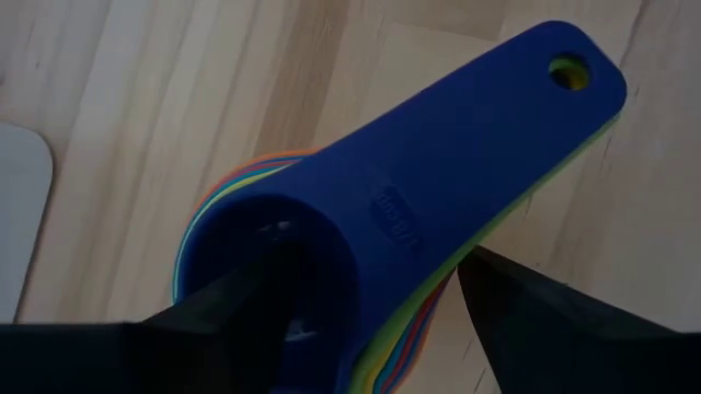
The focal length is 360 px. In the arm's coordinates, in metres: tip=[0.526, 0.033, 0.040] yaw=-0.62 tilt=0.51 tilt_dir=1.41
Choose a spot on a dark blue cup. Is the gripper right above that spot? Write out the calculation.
Dark blue cup: at (438, 192)
Where the gripper would land: (385, 261)
Gap right in the image ≈ 0.016 m
Gap up in the image ≈ 0.017 m
Image right, in the arm's axes = (cos(yaw), sin(yaw)) = (cos(-0.62), sin(-0.62)) = (0.814, -0.581)
Image up, in the arm's axes = (-sin(yaw), cos(yaw)) = (0.581, 0.814)
Move = gap right × image right + gap up × image up = 0.016 × (0.814, -0.581) + 0.017 × (0.581, 0.814) = (0.023, 0.005) m
Goal = tip + move = (0.526, 0.033) + (0.023, 0.005) = (0.549, 0.038) m
Distance to move = √(0.023² + 0.005²) = 0.024 m
Lined up (within 0.02 m)? 0.024 ≥ 0.02, so no
